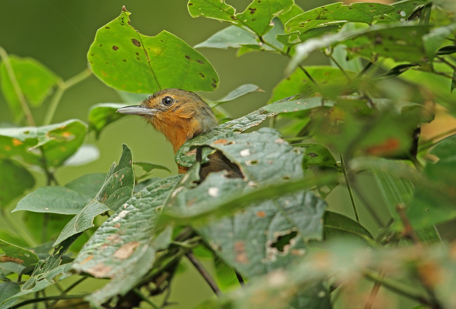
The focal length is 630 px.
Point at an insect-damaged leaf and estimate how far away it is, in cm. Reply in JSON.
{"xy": [258, 219], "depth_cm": 25.2}
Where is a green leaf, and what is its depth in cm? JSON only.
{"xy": [127, 242], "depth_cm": 26.7}
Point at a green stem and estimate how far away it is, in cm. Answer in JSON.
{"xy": [48, 298], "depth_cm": 33.0}
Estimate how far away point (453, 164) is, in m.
0.265
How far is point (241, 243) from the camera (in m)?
0.244
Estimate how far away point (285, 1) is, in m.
0.348
